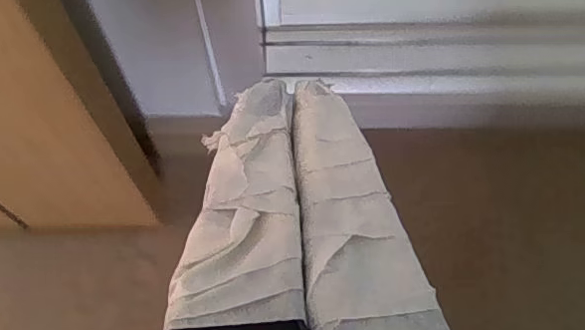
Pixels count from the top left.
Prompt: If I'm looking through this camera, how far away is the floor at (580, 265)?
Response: It's 710 millimetres away.

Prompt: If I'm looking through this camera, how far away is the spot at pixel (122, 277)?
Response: It's 684 millimetres away.

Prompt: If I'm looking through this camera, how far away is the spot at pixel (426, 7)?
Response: It's 740 millimetres away.

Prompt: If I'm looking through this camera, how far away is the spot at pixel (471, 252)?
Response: It's 708 millimetres away.

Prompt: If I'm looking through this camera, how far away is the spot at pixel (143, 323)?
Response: It's 669 millimetres away.

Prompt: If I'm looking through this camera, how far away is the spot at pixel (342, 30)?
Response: It's 726 millimetres away.

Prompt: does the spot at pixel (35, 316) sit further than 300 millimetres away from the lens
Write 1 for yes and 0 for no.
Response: 1

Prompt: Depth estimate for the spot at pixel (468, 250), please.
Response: Its depth is about 709 millimetres.

